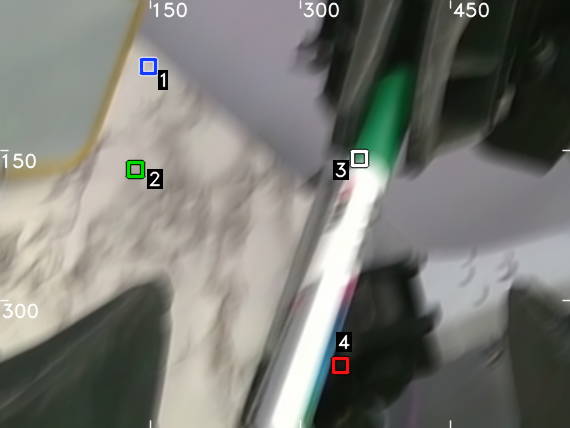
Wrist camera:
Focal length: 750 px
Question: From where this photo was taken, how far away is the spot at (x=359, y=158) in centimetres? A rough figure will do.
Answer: Maybe 18 centimetres.

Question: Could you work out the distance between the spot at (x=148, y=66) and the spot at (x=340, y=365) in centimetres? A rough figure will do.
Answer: Looks like 37 centimetres.

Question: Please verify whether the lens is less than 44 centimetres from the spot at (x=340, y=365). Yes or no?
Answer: No.

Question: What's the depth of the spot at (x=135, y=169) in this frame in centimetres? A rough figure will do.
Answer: Maybe 65 centimetres.

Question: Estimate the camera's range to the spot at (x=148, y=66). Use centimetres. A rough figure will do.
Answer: Around 76 centimetres.

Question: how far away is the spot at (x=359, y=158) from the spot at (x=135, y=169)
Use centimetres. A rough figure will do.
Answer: They're about 49 centimetres apart.

